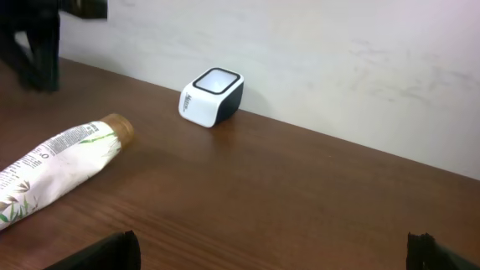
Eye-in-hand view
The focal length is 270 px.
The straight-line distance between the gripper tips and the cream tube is thirty-one centimetres.
